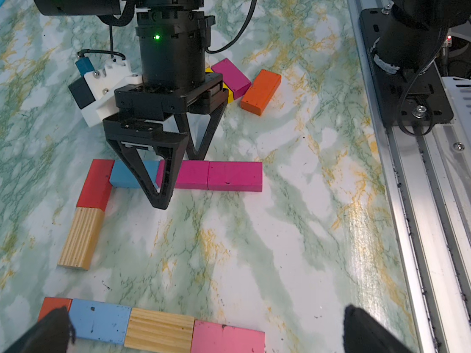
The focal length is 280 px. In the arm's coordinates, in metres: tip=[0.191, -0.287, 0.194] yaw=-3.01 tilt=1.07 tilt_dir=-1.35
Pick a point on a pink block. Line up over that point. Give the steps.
Pink block: at (230, 348)
Going straight down, the gripper lands at: (234, 349)
Offset right in the picture: about -0.002 m
Offset up in the picture: about 0.000 m
Picture right, in the arm's axes = (cos(yaw), sin(yaw)) = (cos(-3.01), sin(-3.01)) = (-0.991, -0.131)
Picture up, in the arm's axes = (-sin(yaw), cos(yaw)) = (0.131, -0.991)
Move = offset right * picture right + offset up * picture up = -0.002 * (-0.991, -0.131) + 0.000 * (0.131, -0.991) = (0.002, 0.000) m
New position = tip + move = (0.191, -0.287) + (0.002, 0.000) = (0.193, -0.287) m
Length of the move = sqrt(0.002^2 + 0.000^2) = 0.002 m
Lined up already (within 0.02 m)? 0.002 < 0.02, so yes
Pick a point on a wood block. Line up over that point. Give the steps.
Wood block: at (259, 95)
Going straight down, the gripper lands at: (234, 349)
Offset right in the picture: about 0.051 m
Offset up in the picture: about 0.258 m
Picture right, in the arm's axes = (cos(yaw), sin(yaw)) = (cos(-3.01), sin(-3.01)) = (-0.991, -0.131)
Picture up, in the arm's axes = (-sin(yaw), cos(yaw)) = (0.131, -0.991)
Move = offset right * picture right + offset up * picture up = 0.051 * (-0.991, -0.131) + 0.258 * (0.131, -0.991) = (-0.017, -0.262) m
New position = tip + move = (0.191, -0.287) + (-0.017, -0.262) = (0.174, -0.549) m
Length of the move = sqrt((-0.017)^2 + (-0.262)^2) = 0.263 m
Lined up already (within 0.02 m)? 0.263 >= 0.02, so no
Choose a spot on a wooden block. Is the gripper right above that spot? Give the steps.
Wooden block: at (159, 332)
Going straight down, the gripper lands at: (234, 349)
Offset right in the picture: about -0.063 m
Offset up in the picture: about 0.012 m
Picture right, in the arm's axes = (cos(yaw), sin(yaw)) = (cos(-3.01), sin(-3.01)) = (-0.991, -0.131)
Picture up, in the arm's axes = (-sin(yaw), cos(yaw)) = (0.131, -0.991)
Move = offset right * picture right + offset up * picture up = -0.063 * (-0.991, -0.131) + 0.012 * (0.131, -0.991) = (0.064, -0.004) m
New position = tip + move = (0.191, -0.287) + (0.064, -0.004) = (0.255, -0.291) m
Length of the move = sqrt(0.064^2 + (-0.004)^2) = 0.064 m
Lined up (within 0.02 m)? 0.064 >= 0.02, so no
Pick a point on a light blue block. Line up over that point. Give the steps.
Light blue block: at (100, 321)
Going straight down, the gripper lands at: (234, 349)
Offset right in the picture: about -0.118 m
Offset up in the picture: about 0.022 m
Picture right, in the arm's axes = (cos(yaw), sin(yaw)) = (cos(-3.01), sin(-3.01)) = (-0.991, -0.131)
Picture up, in the arm's axes = (-sin(yaw), cos(yaw)) = (0.131, -0.991)
Move = offset right * picture right + offset up * picture up = -0.118 * (-0.991, -0.131) + 0.022 * (0.131, -0.991) = (0.120, -0.006) m
New position = tip + move = (0.191, -0.287) + (0.120, -0.006) = (0.311, -0.293) m
Length of the move = sqrt(0.120^2 + (-0.006)^2) = 0.120 m
Lined up already (within 0.02 m)? 0.120 >= 0.02, so no
